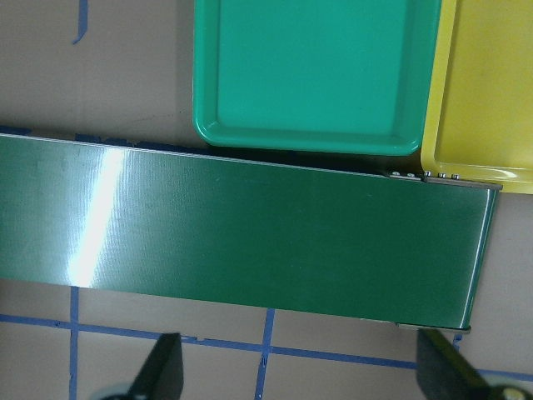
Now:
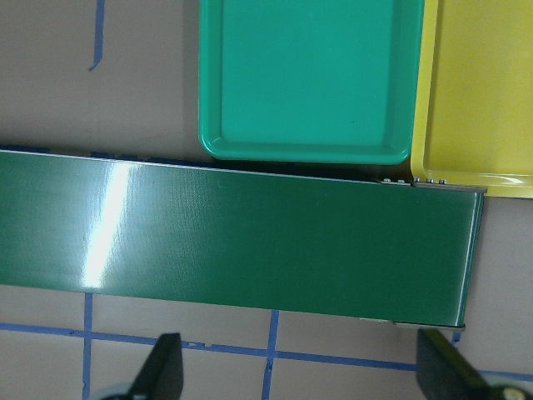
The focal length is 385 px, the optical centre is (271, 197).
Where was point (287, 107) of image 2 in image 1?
[290, 90]
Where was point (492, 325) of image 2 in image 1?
[496, 324]
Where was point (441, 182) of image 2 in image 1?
[454, 177]
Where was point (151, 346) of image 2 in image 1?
[142, 340]
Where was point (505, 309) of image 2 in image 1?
[511, 309]
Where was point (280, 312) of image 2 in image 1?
[277, 309]
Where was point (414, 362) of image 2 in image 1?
[414, 360]
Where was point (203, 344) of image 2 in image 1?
[195, 338]
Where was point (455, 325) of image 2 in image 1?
[460, 327]
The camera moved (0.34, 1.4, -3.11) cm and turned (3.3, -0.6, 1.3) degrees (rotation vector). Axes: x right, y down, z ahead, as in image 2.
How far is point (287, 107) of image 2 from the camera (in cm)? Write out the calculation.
In image 1: (290, 90)
Lens distortion: small
With the camera's turn undone = (290, 90) rotated by (-3.3, 0.6, -1.3) degrees = (292, 113)
Shift in y = 113 - 107 = 6 px, too small to triangulate
Estimated depth: about 46.6 cm
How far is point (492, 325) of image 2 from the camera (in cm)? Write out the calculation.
In image 1: (496, 324)
Lens distortion: small
With the camera's turn undone = (496, 324) rotated by (-3.3, 0.6, -1.3) degrees = (509, 345)
Shift in y = 345 - 325 = 20 px
Pixels from centre = 345 - 197 = 148 px
Depth = (focal length * move down - pixels from centre * move ahead) / shift = (385 * 1.4 - 148 * (-3.11)) / 20 = (539 - (-460.28)) / 20 = 999.28 / 20 = 50.0 cm
